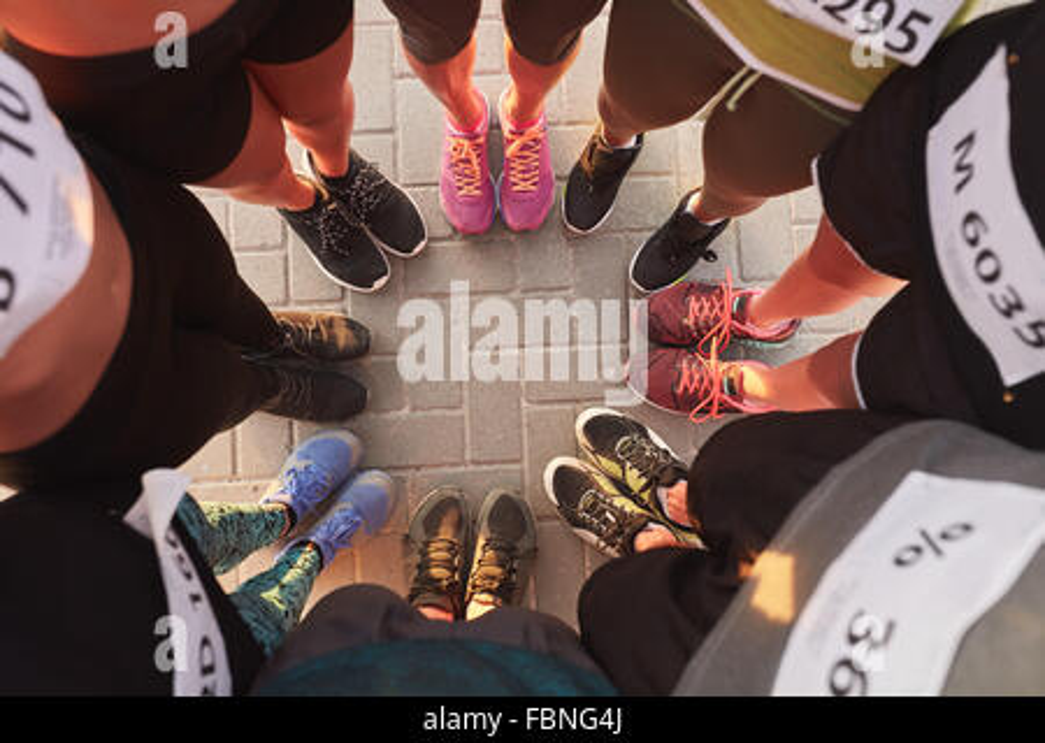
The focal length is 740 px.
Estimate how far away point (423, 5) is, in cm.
87.7
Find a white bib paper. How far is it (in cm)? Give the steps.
Position in the image: (182, 590)
Opposite edges: (152, 472), (210, 695)
Size in pixels = √((210 − 152)² + (695 − 472)²) = 230 px
True size ≈ 20.1 cm
Distance from the camera = focal length × true size ÷ size in pixels = 740 × 20.1 ÷ 230 = 64.7 cm
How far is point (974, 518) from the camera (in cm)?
60.7
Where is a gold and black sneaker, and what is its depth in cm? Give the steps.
Position in the image: (635, 460)
Opposite edges: (586, 412), (702, 544)
Size in pixels = √((702 − 586)² + (544 − 412)²) = 176 px
True size ≈ 29.9 cm
Distance from the camera = focal length × true size ÷ size in pixels = 740 × 29.9 ÷ 176 = 125.7 cm
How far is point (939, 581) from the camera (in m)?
0.589
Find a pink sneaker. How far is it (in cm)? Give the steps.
Position in the image: (525, 175)
Opposite edges: (507, 91), (525, 231)
Size in pixels = √((525 − 507)² + (231 − 91)²) = 141 px
True size ≈ 24.2 cm
Distance from the camera = focal length × true size ÷ size in pixels = 740 × 24.2 ÷ 141 = 127.0 cm
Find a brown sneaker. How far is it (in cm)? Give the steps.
Position in the image: (440, 551)
Opposite edges: (437, 607), (442, 488)
Size in pixels = √((442 − 437)² + (607 − 488)²) = 119 px
True size ≈ 19.2 cm
Distance from the camera = focal length × true size ÷ size in pixels = 740 × 19.2 ÷ 119 = 119.4 cm
